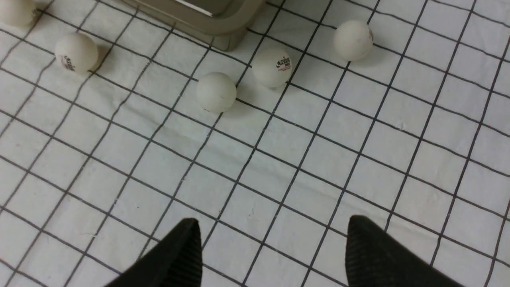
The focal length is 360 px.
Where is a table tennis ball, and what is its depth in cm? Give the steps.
Pixel: (271, 64)
Edge pixels: (254, 74), (291, 61)
Apparent size = sqrt((291 - 254)**2 + (74 - 61)**2) = 39 px
True size ~ 3.8 cm
Depth = focal length * true size / apparent size = 360 * 3.8 / 39 = 35.1 cm
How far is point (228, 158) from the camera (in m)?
0.35
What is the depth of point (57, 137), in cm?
36.7
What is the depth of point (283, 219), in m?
0.34
